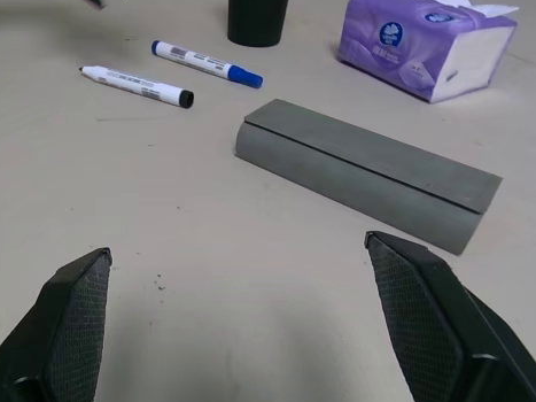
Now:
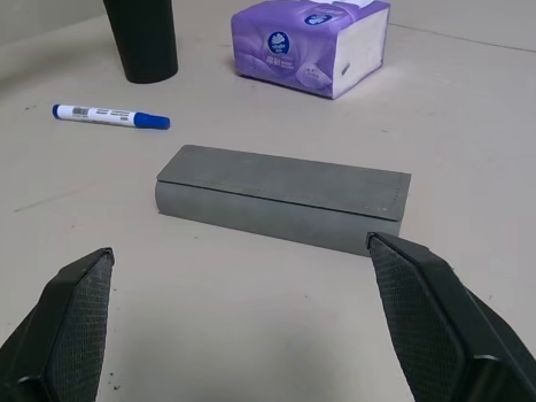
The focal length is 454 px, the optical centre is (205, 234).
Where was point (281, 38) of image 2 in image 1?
[395, 29]
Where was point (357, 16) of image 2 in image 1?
[480, 24]
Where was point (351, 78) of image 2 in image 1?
[454, 88]
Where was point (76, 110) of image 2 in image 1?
[174, 50]
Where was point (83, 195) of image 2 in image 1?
[164, 123]
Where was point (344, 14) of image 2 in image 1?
[468, 19]
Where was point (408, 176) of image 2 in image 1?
[498, 179]
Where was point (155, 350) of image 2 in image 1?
[205, 267]
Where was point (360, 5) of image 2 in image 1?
[487, 15]
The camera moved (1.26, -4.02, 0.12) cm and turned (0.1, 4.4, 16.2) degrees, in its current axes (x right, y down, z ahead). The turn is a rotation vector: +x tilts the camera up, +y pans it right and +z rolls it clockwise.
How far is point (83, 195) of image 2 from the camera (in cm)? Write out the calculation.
Match in image 1: (164, 123)
Lens distortion: small
Corrected for the turn = (164, 123) rotated by (-0.1, -4.4, -16.2) degrees = (99, 143)
Disparity in y = 143 − 195 = -52 px
Pixels from centre = 143 − 234 = -91 px
Depth = (focal length × move down − pixels from centre × move ahead) / disparity = (454 × (-4.02) − (-91) × 0.12) / (-52) = (-1825.08 − (-10.92)) / (-52) = -1814.16 / (-52) = 34.9 cm
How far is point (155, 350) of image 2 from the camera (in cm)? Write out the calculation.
Match in image 1: (205, 267)
Lens distortion: small
Corrected for the turn = (205, 267) rotated by (-0.1, -4.4, -16.2) degrees = (180, 271)
Disparity in y = 271 − 350 = -79 px
Pixels from centre = 271 − 234 = 37 px
Depth = (focal length × move down − pixels from centre × move ahead) / disparity = (454 × (-4.02) − 37 × 0.12) / (-79) = (-1825.08 − 4.44) / (-79) = -1829.52 / (-79) = 23.2 cm
